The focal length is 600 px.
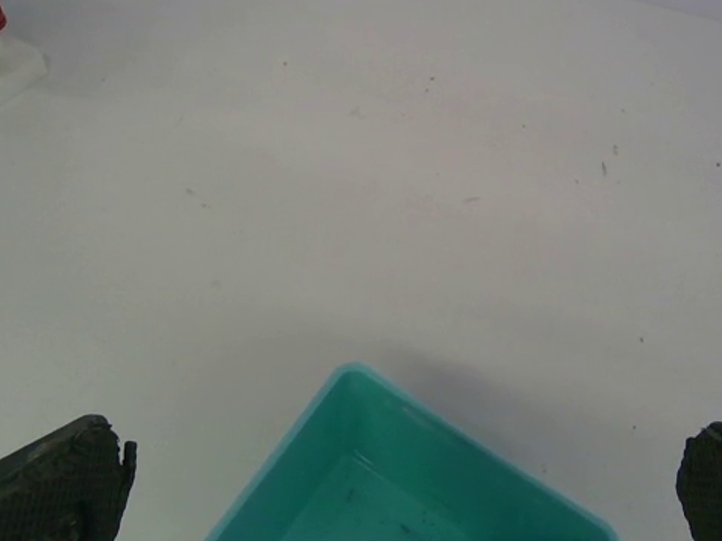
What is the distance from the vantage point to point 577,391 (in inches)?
11.36

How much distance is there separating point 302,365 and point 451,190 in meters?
0.145

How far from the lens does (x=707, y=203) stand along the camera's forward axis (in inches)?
14.49

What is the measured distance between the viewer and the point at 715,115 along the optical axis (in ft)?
1.380

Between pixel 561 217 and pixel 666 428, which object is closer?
pixel 666 428

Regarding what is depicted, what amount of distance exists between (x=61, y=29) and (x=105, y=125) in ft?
0.368

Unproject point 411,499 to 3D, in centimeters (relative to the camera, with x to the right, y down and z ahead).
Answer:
(2.2, 9.7, 25.4)

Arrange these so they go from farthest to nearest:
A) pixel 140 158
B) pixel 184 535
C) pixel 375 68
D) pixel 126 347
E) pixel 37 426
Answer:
pixel 375 68 > pixel 140 158 > pixel 126 347 > pixel 37 426 > pixel 184 535

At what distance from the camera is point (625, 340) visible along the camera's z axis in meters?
0.307

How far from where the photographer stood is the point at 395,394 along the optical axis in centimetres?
20.9

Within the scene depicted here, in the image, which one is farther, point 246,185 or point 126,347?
point 246,185

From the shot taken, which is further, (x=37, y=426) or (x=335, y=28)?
(x=335, y=28)

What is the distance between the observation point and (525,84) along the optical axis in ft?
1.401

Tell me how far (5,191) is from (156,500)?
0.659ft

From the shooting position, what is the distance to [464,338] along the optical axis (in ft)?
0.991

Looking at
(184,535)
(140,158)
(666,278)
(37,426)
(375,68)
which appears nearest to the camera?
(184,535)

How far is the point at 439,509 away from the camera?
24.8cm

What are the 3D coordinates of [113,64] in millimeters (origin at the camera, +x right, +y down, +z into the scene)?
(-170, -142, 410)

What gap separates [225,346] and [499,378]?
0.442 feet

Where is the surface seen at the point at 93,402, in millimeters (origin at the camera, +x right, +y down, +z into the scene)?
(-119, 59, 273)

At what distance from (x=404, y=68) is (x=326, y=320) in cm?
21.8

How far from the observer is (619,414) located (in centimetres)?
28.2

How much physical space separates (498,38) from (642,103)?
0.400 ft
